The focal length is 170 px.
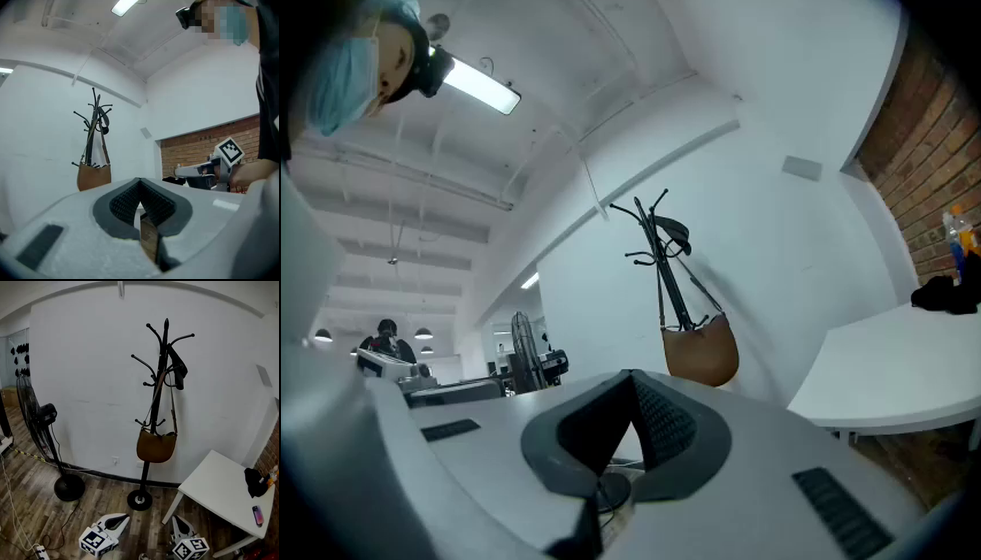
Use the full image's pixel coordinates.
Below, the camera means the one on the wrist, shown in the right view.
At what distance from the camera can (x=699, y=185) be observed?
3.112 feet

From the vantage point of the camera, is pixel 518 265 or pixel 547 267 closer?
pixel 547 267

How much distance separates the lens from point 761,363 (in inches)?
27.64

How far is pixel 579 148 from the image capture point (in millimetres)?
1479

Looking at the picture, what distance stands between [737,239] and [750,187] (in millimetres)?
322

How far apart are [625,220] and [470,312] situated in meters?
4.07

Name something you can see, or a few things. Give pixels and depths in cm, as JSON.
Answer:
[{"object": "bag", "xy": [702, 350], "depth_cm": 53.7}]

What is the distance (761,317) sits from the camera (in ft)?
2.40

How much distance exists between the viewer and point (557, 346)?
1.42m

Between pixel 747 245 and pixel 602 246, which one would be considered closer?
pixel 747 245

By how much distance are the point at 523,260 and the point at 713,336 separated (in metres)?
1.98

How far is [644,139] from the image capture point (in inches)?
43.84

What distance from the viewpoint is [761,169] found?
76.3 cm

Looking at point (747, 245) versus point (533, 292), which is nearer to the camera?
point (747, 245)

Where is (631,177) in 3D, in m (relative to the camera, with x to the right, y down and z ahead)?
(0.008, -0.725, 1.128)

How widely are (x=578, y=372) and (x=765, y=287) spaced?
1.42 meters

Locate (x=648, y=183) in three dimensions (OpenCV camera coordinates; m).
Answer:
(0.120, -0.675, 1.121)

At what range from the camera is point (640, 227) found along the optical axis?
1.12m
